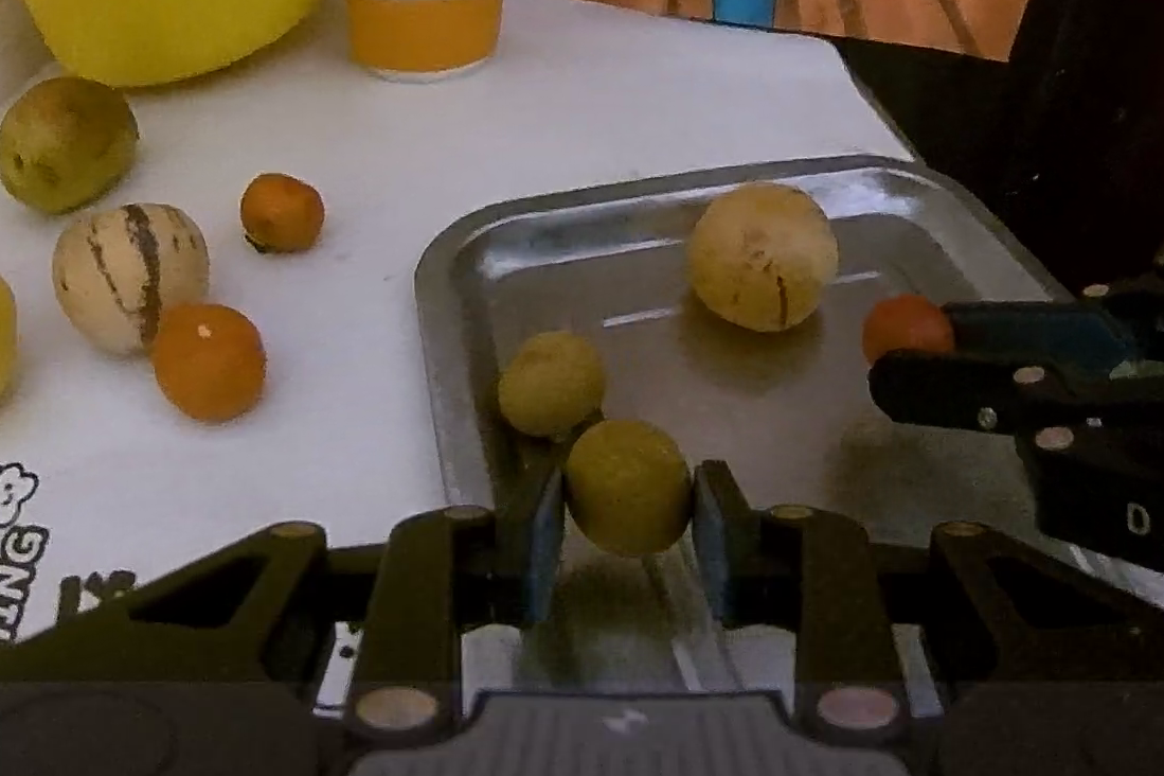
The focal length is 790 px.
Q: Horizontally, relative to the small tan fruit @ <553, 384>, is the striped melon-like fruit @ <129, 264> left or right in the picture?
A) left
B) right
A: A) left
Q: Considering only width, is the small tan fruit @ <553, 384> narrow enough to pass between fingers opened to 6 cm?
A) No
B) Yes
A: B) Yes
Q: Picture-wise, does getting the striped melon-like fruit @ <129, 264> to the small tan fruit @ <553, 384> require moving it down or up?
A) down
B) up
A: A) down
